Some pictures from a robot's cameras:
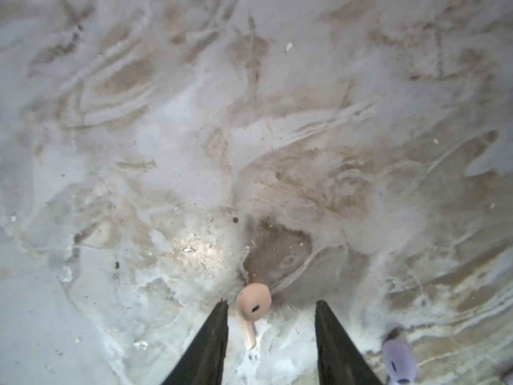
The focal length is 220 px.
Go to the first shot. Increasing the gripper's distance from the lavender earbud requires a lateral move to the left.
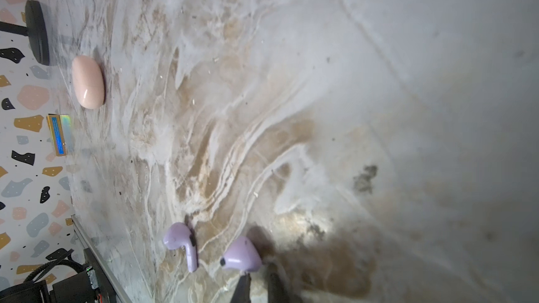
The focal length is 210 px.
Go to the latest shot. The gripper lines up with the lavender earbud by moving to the left.
